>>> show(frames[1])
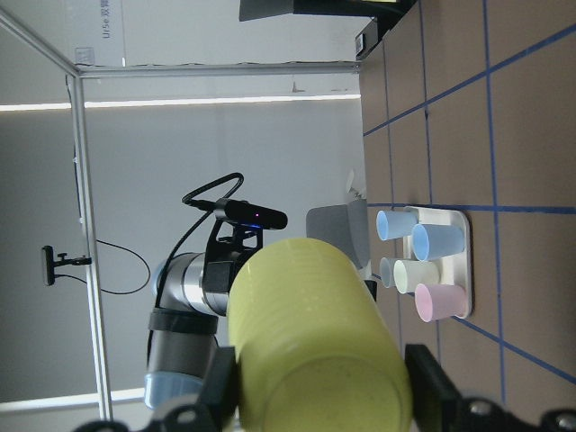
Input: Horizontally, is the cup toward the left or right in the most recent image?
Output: right
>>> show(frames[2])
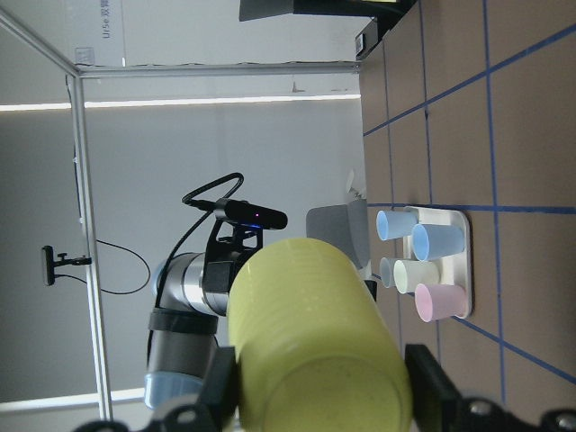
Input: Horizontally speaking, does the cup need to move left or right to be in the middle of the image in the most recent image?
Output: left
